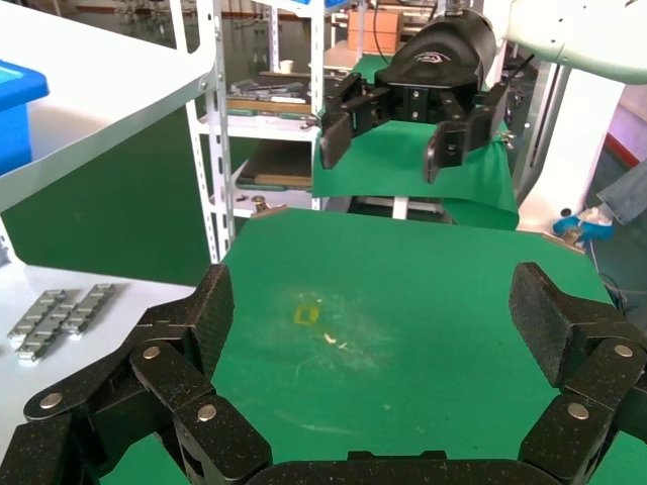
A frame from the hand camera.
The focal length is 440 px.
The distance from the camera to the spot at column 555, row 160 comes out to 199.7 centimeters.
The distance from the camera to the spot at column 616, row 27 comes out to 50.1 centimeters.
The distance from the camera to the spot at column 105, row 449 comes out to 10.1 centimeters.
